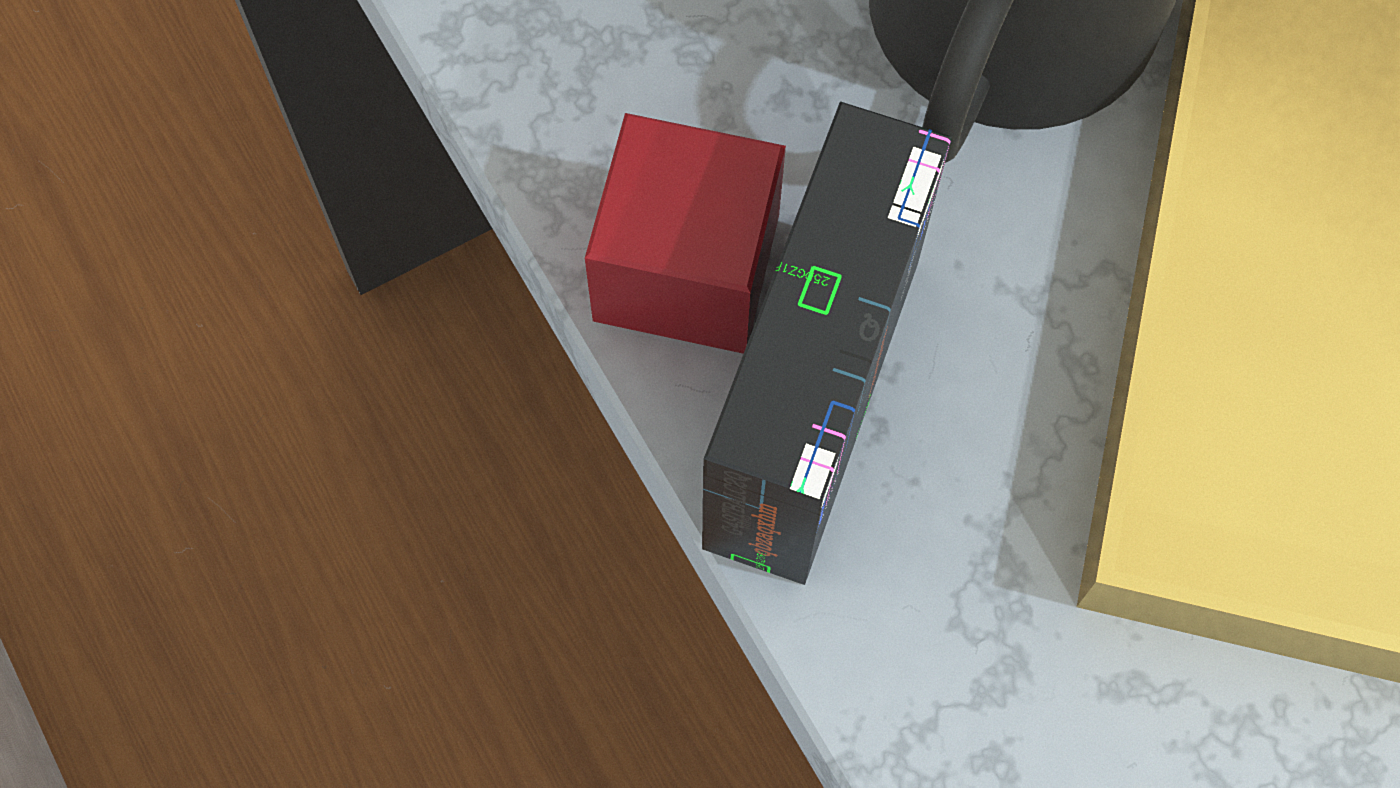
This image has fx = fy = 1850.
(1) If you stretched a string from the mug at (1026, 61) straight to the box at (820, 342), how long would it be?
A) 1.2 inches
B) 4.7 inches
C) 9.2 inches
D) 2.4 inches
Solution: B)
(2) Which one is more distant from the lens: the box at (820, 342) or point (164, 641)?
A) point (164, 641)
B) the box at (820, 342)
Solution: A)
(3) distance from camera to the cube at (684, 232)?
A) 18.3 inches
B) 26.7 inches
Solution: A)
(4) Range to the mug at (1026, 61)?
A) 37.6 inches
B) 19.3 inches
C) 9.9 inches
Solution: B)
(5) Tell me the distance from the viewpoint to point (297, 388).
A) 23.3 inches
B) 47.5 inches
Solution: B)
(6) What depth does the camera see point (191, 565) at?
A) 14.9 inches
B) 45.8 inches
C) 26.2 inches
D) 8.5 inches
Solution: B)
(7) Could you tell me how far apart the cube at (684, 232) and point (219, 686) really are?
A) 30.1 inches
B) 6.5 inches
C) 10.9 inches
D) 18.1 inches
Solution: A)
